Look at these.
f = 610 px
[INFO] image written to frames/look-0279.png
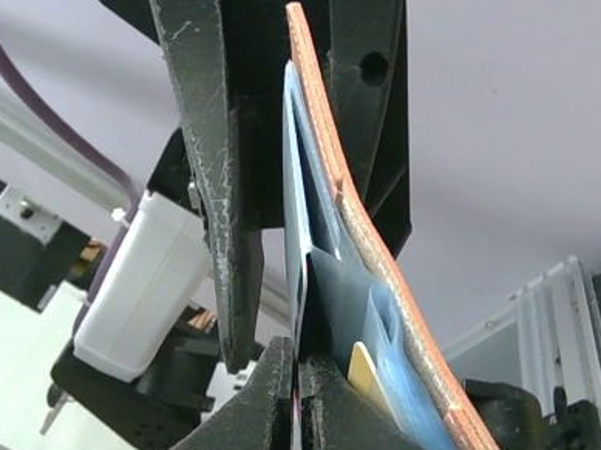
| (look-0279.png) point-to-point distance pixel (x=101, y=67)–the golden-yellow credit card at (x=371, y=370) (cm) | 62.7 |
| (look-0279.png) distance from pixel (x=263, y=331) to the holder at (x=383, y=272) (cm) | 71.3 |
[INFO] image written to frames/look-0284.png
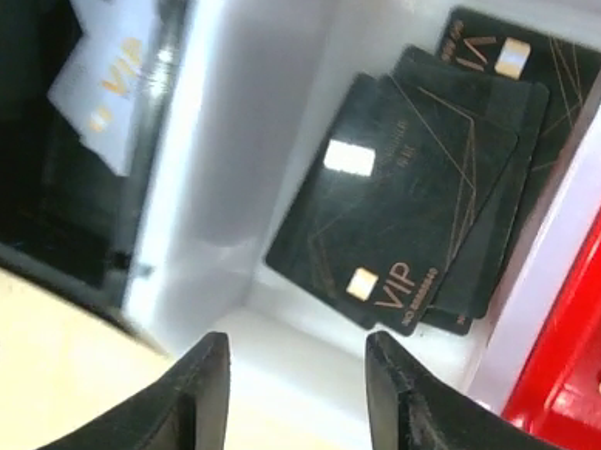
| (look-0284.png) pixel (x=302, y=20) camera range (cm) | 21.8 |
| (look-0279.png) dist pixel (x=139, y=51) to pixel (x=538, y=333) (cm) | 52.5 |
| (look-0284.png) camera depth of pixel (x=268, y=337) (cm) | 24.5 |
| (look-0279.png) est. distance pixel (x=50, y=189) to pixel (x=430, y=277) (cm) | 65.6 |
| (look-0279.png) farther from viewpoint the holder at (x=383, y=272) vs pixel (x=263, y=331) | pixel (x=263, y=331) |
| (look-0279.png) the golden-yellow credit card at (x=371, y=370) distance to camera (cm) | 10.6 |
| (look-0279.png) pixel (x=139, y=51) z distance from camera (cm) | 63.8 |
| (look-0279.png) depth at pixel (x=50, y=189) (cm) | 102.8 |
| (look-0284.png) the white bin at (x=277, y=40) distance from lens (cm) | 21.1 |
